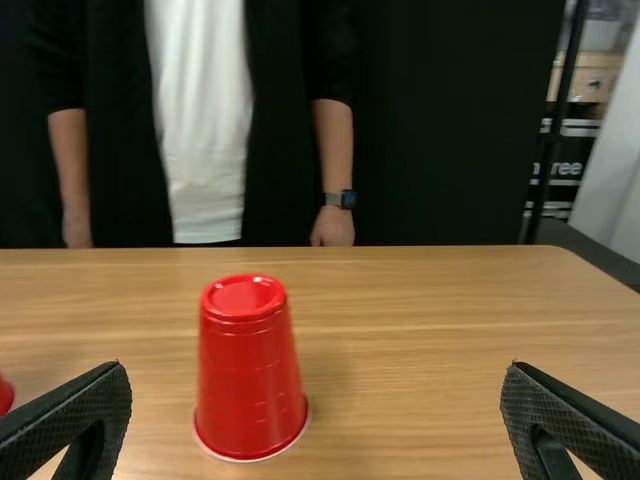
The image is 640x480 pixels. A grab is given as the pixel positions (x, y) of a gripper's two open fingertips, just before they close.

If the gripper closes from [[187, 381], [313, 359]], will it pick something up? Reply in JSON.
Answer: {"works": false, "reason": "misses"}

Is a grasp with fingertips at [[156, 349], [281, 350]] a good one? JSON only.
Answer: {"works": false, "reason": "slips"}

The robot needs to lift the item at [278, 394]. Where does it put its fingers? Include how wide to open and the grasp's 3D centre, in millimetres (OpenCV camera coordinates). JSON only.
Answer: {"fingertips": [[183, 344], [305, 331]], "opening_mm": 88, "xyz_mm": [-49, 70, 284]}

